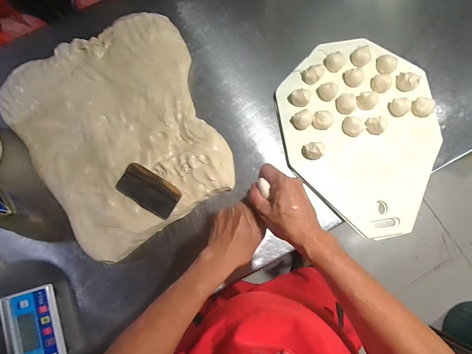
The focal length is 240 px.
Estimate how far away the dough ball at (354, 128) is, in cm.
61.5
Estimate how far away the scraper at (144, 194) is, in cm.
58.1
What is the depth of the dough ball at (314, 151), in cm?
60.5
